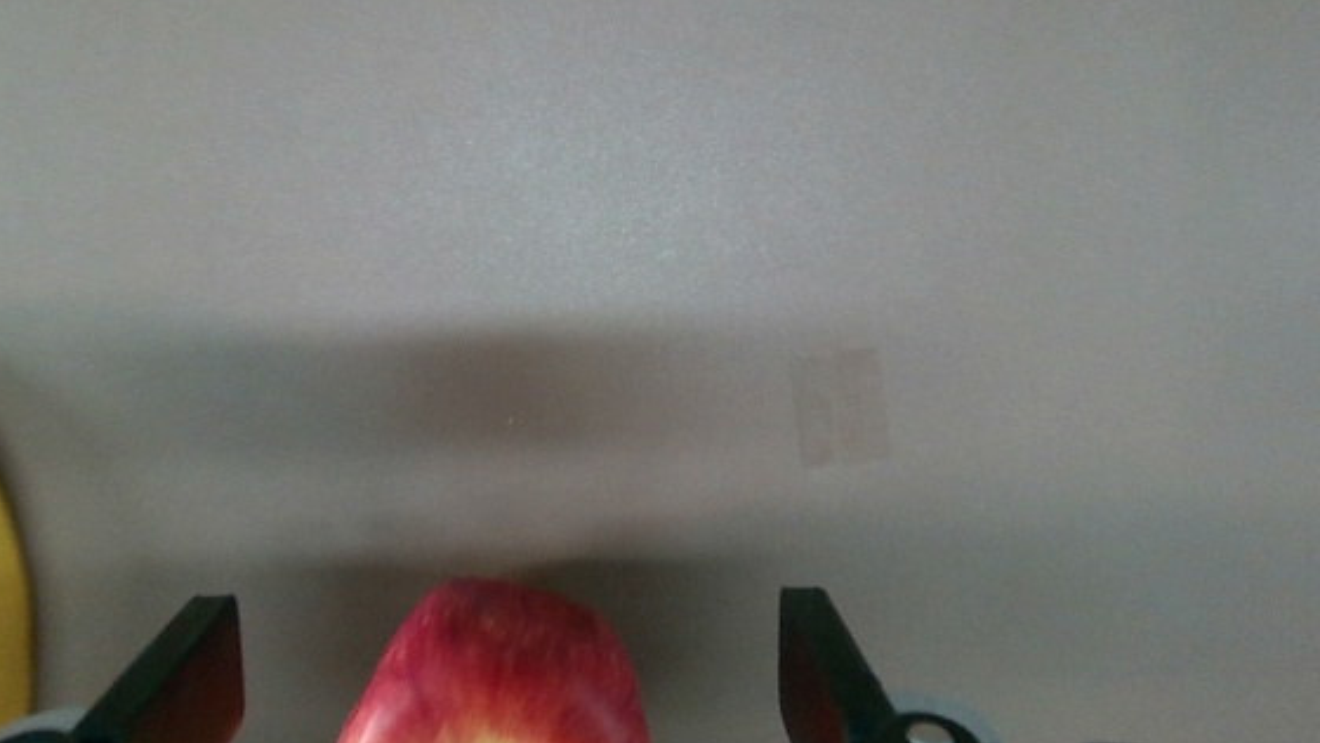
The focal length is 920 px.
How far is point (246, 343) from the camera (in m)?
0.231
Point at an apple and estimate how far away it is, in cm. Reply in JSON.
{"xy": [489, 730], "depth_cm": 17.2}
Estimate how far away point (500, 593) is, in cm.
20.2
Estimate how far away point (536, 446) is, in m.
0.234
